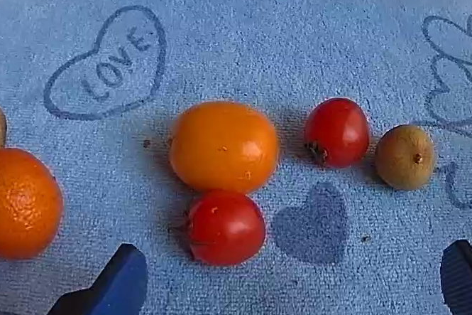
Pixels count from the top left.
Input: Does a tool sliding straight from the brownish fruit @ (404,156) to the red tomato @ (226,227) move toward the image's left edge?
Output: Yes.
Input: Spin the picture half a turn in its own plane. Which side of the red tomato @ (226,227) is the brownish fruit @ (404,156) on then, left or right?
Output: Left.
